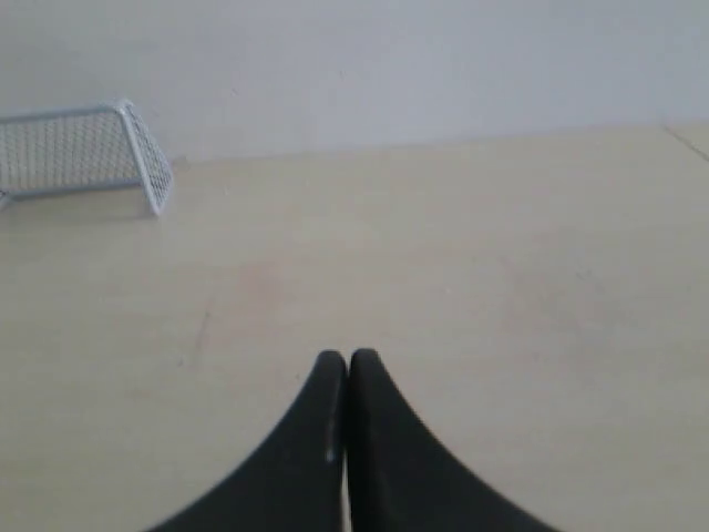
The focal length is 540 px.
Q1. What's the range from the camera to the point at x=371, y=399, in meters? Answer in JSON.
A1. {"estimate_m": 0.093}

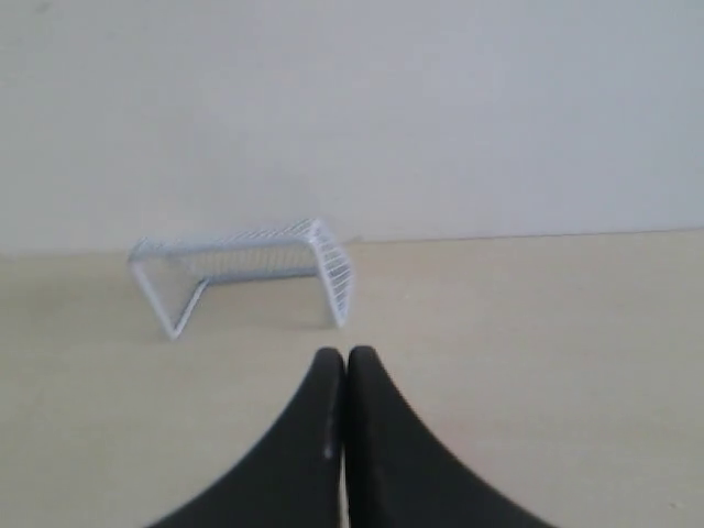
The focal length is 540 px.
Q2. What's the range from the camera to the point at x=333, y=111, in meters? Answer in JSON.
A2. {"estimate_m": 0.569}

